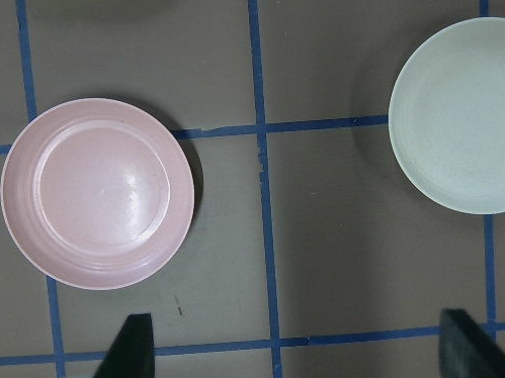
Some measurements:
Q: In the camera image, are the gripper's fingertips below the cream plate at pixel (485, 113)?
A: Yes.
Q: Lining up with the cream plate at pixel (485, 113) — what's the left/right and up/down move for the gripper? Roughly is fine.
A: Translate 9 in to the right and 2 in up.
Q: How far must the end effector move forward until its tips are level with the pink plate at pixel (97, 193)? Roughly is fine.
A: 14 in ahead.
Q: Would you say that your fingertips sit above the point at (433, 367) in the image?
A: Yes.
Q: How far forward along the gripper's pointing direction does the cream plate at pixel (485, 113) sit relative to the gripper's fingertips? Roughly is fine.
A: 14 in ahead.
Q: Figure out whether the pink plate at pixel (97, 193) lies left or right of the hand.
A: left
